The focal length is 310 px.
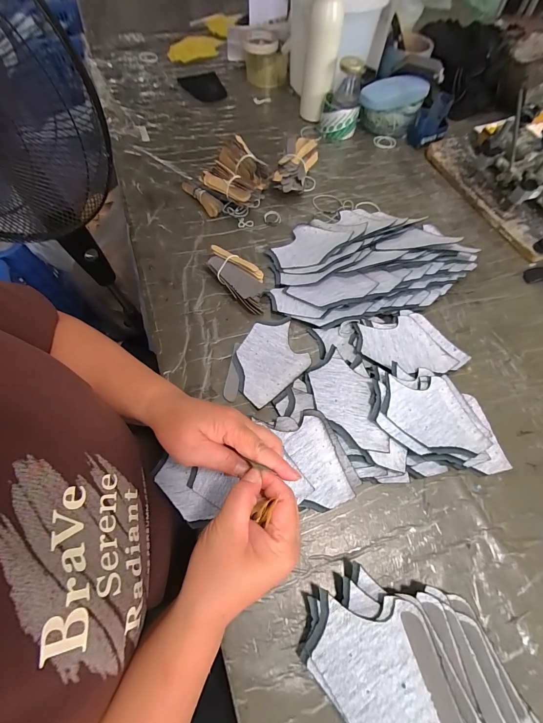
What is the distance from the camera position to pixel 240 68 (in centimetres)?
78.7

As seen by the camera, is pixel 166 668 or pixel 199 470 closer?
pixel 166 668

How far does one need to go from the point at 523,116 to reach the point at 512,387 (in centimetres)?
49.1

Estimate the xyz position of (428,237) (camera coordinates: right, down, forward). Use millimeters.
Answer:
(256, -201, 511)

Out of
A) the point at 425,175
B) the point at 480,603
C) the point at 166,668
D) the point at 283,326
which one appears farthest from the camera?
the point at 425,175

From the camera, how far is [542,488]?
38.1 centimetres

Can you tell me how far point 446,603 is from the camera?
304 millimetres

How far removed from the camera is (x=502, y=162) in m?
0.59

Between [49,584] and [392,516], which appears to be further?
[392,516]

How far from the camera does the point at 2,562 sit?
0.588 ft

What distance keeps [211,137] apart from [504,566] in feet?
2.85

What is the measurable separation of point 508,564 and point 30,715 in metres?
0.42

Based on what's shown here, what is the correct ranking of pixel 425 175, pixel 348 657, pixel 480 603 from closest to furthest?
pixel 348 657
pixel 480 603
pixel 425 175

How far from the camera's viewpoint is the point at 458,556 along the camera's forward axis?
34.7cm

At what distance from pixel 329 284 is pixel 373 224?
155mm

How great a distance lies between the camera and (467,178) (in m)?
0.63

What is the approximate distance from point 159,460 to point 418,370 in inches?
14.09

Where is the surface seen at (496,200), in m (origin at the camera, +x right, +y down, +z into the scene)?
(0.433, -0.310, 0.604)

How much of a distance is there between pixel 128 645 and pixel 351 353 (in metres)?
0.39

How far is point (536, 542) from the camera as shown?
1.157 ft

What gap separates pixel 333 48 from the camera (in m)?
0.60

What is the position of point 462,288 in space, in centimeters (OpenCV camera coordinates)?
(31.7, -12.2, 52.3)

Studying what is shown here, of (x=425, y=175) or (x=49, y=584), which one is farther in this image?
(x=425, y=175)
